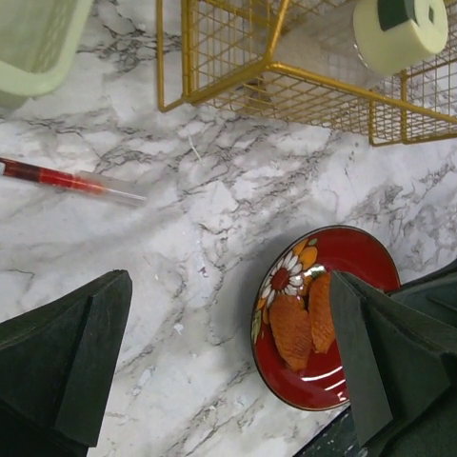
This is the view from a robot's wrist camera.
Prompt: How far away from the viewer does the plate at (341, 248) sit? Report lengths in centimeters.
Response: 32.6

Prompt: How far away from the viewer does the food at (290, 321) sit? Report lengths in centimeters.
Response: 29.9

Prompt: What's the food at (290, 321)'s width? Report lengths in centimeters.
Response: 3.1

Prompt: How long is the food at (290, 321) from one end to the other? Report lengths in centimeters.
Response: 6.7

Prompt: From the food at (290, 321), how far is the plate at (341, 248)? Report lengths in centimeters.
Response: 7.9

